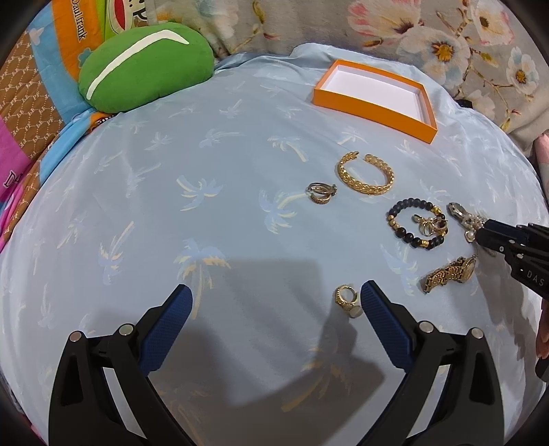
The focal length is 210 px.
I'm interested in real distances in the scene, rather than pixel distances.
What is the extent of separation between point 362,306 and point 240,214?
0.362ft

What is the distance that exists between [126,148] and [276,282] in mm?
275

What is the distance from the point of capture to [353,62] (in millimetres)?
352

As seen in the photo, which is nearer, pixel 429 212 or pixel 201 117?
pixel 429 212

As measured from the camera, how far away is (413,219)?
16.2cm

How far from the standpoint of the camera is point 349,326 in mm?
113

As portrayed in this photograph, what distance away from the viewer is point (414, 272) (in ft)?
0.434

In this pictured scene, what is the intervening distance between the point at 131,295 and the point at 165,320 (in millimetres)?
69

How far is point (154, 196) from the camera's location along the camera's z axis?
177 millimetres

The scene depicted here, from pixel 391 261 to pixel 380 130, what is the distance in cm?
20.9

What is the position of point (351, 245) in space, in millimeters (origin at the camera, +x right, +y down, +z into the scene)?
(57, 17, 147)

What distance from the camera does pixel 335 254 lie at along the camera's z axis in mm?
143

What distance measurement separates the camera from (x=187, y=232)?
6.04 inches

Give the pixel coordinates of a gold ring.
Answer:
(348, 300)

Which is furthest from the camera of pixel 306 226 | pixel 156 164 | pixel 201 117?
pixel 201 117

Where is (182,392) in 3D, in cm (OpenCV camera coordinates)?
(-5.4, 10.1, 8.6)

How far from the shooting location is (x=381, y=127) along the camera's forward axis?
0.263 meters

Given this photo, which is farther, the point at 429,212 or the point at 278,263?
the point at 429,212
